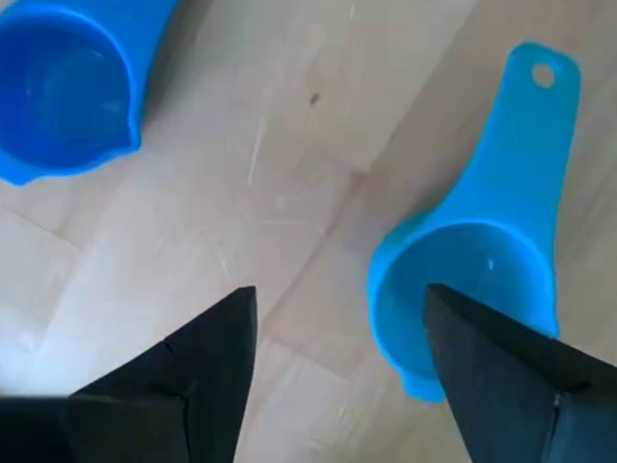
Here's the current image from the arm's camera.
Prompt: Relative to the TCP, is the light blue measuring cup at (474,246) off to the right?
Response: yep

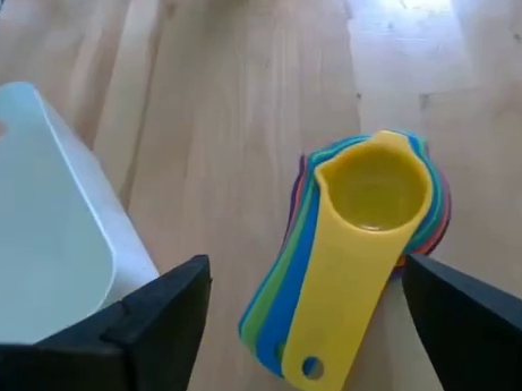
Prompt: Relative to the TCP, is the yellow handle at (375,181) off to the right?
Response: yep

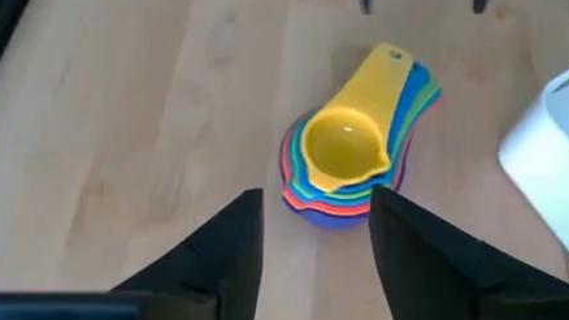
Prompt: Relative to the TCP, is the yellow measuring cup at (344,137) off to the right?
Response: yep

